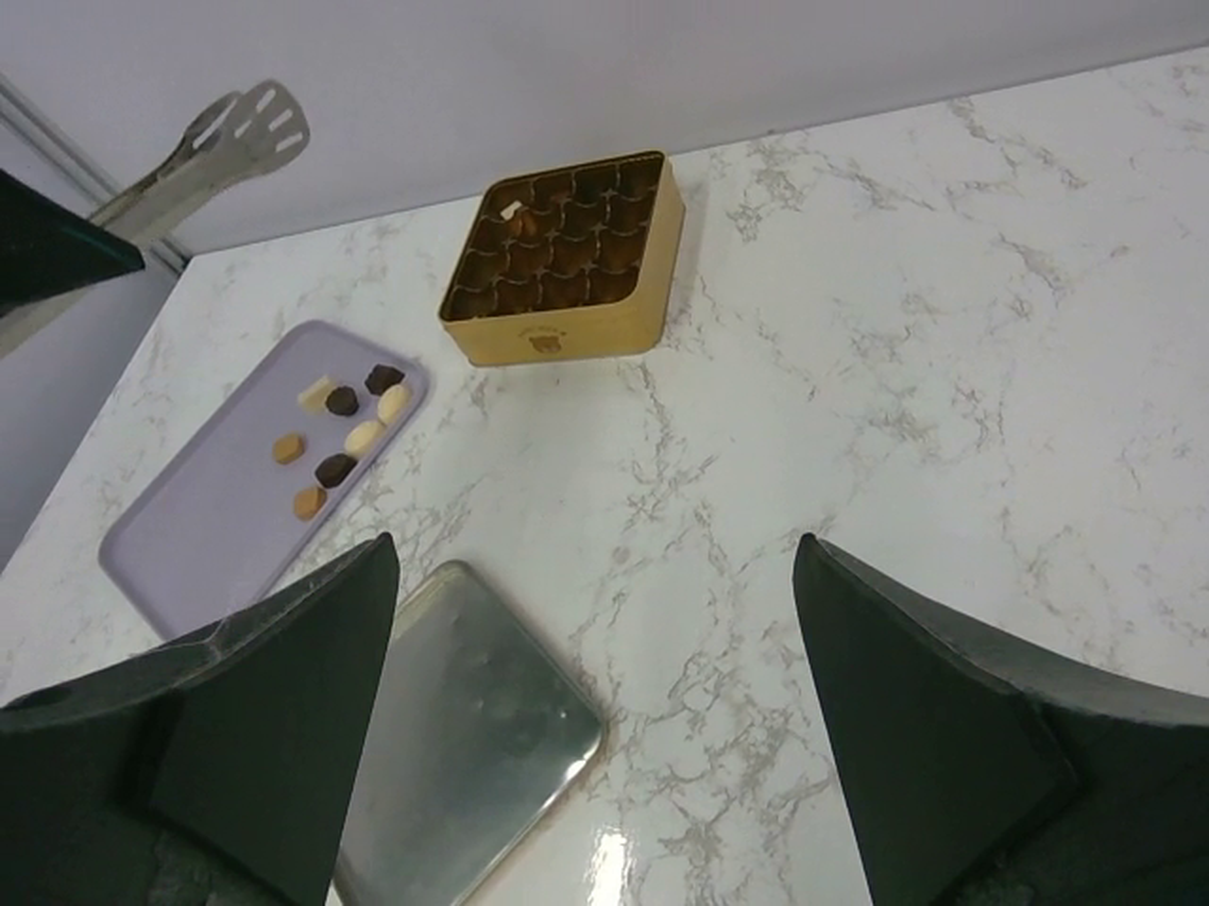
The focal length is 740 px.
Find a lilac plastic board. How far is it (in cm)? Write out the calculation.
Position in the image: (199, 548)
Endpoints: (142, 611), (378, 348)
Size in the image = √((378 − 142)² + (611 − 348)²) = 353 px
Real size ≈ 30.9 cm
Distance = focal length × real size ÷ size in the image = 740 × 30.9 ÷ 353 = 64.8 cm
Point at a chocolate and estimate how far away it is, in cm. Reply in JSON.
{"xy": [333, 470], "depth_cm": 62.4}
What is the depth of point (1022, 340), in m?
0.48
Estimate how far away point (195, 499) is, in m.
0.69
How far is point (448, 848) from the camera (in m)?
0.43
